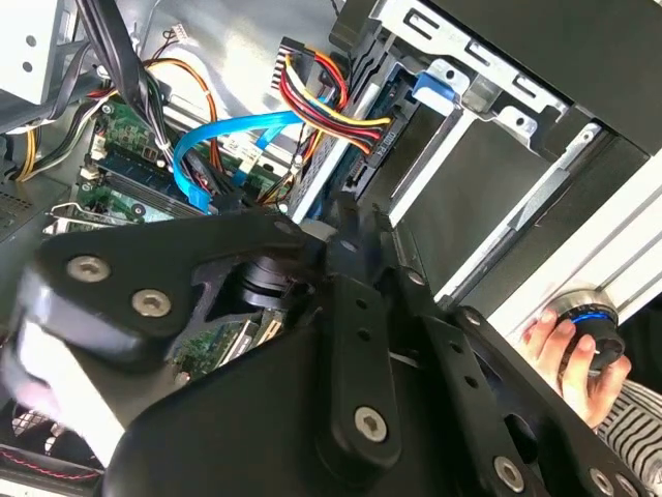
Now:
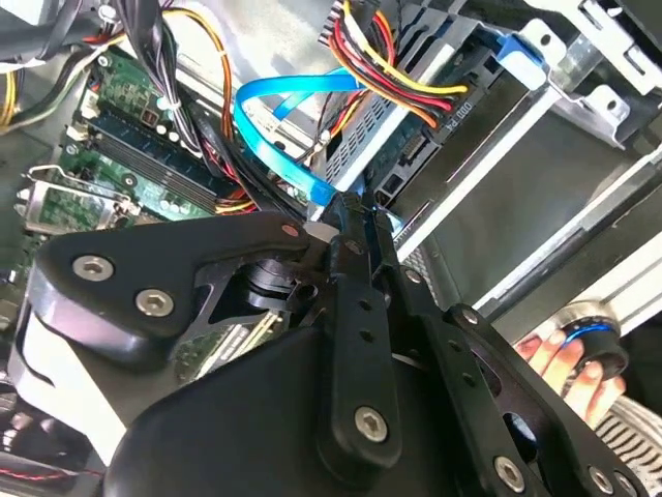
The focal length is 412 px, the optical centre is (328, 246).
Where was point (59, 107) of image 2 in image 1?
[73, 151]
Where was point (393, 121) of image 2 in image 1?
[339, 150]
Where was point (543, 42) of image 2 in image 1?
[449, 77]
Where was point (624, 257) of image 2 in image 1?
[552, 251]
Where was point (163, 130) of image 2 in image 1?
[163, 164]
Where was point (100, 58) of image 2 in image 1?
[104, 107]
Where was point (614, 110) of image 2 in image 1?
[523, 125]
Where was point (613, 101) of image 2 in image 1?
[521, 118]
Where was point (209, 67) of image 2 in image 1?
[199, 105]
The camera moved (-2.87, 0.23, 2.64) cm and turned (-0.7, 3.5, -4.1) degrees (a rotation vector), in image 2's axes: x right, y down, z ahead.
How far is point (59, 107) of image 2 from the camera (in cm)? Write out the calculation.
In image 1: (73, 151)
Lens distortion: small
Corrected for the turn = (73, 151) rotated by (0.7, -3.5, 4.1) degrees = (44, 122)
Shift in x = 44 − 59 = -15 px
Pixels from centre = 44 − 328 = -284 px
Depth = (focal length × move right − pixels from centre × move ahead) ÷ shift = (412 × (-2.87) − (-284) × 2.64) ÷ (-15) = (-1182.44 − (-749.76)) ÷ (-15) = -432.68 ÷ (-15) = 28.8 cm
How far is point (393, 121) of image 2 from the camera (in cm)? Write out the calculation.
In image 1: (339, 150)
Lens distortion: small
Corrected for the turn = (339, 150) rotated by (0.7, -3.5, 4.1) degrees = (321, 145)
Shift in x = 321 − 393 = -72 px
Pixels from centre = 321 − 328 = -7 px
Depth = (focal length × move right − pixels from centre × move ahead) ÷ shift = (412 × (-2.87) − (-7) × 2.64) ÷ (-72) = (-1182.44 − (-18.48)) ÷ (-72) = -1163.96 ÷ (-72) = 16.2 cm
